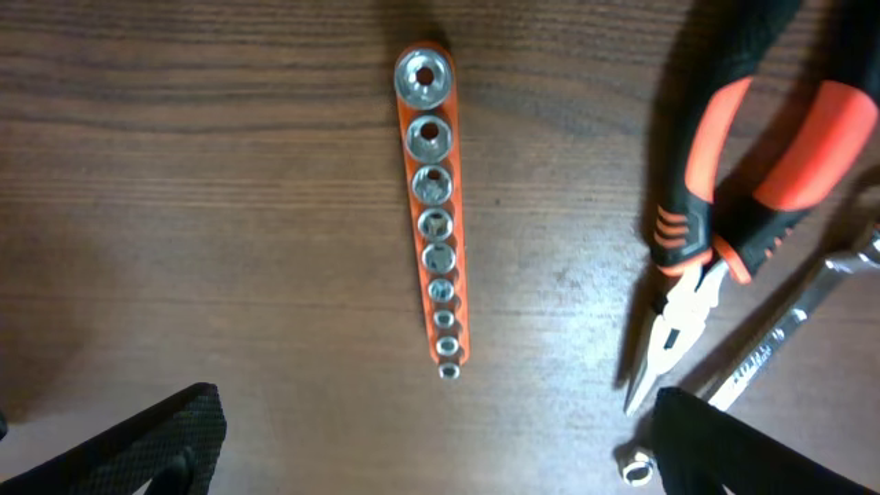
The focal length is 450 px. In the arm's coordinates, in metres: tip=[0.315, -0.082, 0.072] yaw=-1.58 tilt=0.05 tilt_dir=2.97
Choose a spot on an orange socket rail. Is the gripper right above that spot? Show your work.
Orange socket rail: at (422, 68)
Where the gripper would land: (438, 258)
Gap right in the picture: about -0.005 m
Gap up in the picture: about 0.062 m
Picture right, in the arm's axes = (cos(yaw), sin(yaw)) = (cos(-1.58), sin(-1.58)) = (-0.009, -1.000)
Picture up, in the arm's axes = (-sin(yaw), cos(yaw)) = (1.000, -0.009)
Move = gap right * picture right + gap up * picture up = -0.005 * (-0.009, -1.000) + 0.062 * (1.000, -0.009) = (0.062, 0.004) m
New position = tip + move = (0.315, -0.082) + (0.062, 0.004) = (0.377, -0.078) m
Distance to move = sqrt(0.062^2 + 0.004^2) = 0.062 m
Lined up (within 0.02 m)? 0.062 >= 0.02, so no
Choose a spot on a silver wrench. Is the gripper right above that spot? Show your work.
Silver wrench: at (854, 261)
Where the gripper would land: (438, 258)
Gap right in the picture: about 0.151 m
Gap up in the picture: about -0.005 m
Picture right, in the arm's axes = (cos(yaw), sin(yaw)) = (cos(-1.58), sin(-1.58)) = (-0.009, -1.000)
Picture up, in the arm's axes = (-sin(yaw), cos(yaw)) = (1.000, -0.009)
Move = gap right * picture right + gap up * picture up = 0.151 * (-0.009, -1.000) + (-0.005) * (1.000, -0.009) = (-0.006, -0.151) m
New position = tip + move = (0.315, -0.082) + (-0.006, -0.151) = (0.309, -0.233) m
Distance to move = sqrt((-0.006)^2 + (-0.151)^2) = 0.151 m
Lined up (within 0.02 m)? 0.151 >= 0.02, so no
